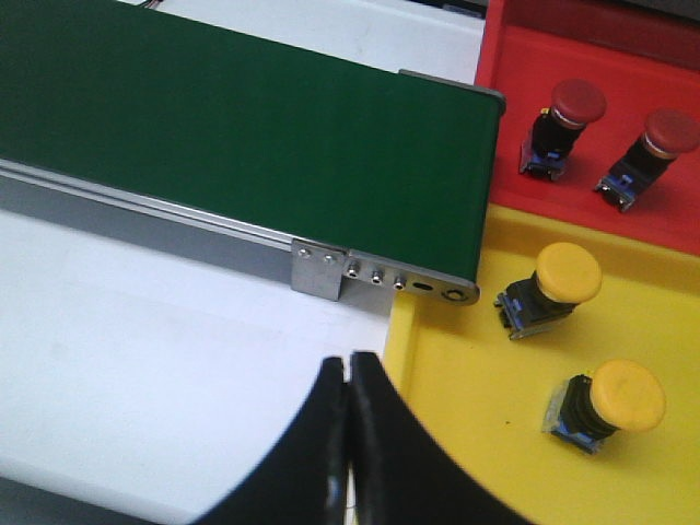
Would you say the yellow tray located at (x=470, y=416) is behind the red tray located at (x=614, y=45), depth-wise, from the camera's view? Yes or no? no
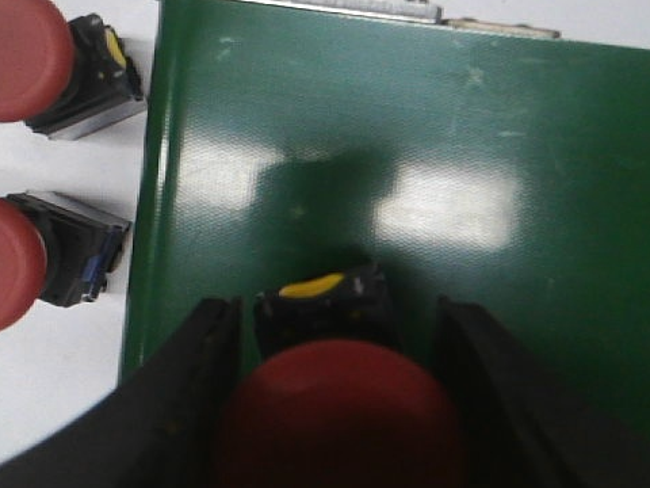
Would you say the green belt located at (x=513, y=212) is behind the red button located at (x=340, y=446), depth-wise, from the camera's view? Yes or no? yes
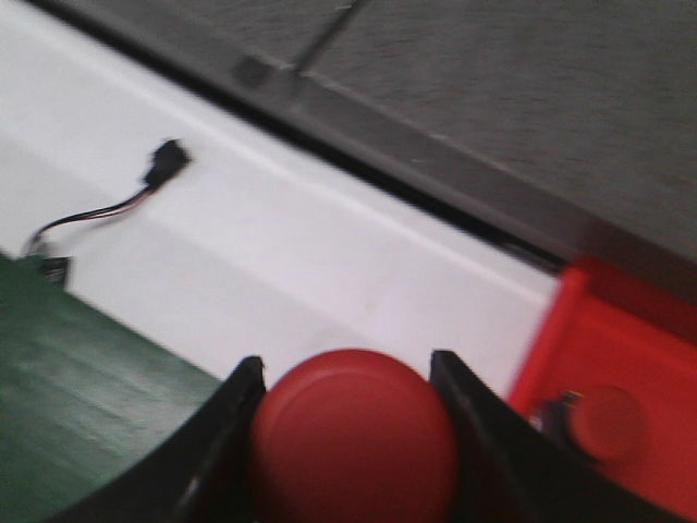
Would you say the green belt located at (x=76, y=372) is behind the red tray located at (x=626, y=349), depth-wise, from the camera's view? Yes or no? no
